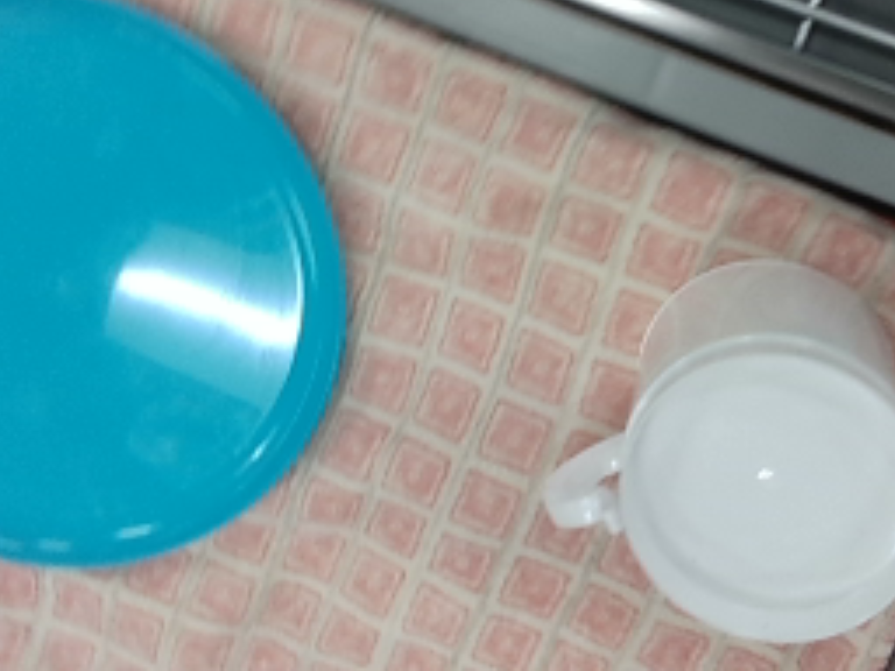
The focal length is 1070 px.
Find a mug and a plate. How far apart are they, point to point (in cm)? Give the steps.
Mug: pixel (788, 491), depth ≈ 23.3 cm
Plate: pixel (131, 270), depth ≈ 31.2 cm
Difference in the image plane ≈ 18.0 cm
Depth difference = 31.2 - 23.3 = 7.9 cm
Total distance = √(difference in the image plane² + depth difference²) = √(18.0² + 7.9²) = 19.7 cm
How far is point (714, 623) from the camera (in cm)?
23.2
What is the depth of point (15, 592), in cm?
34.2
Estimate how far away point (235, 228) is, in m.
0.306
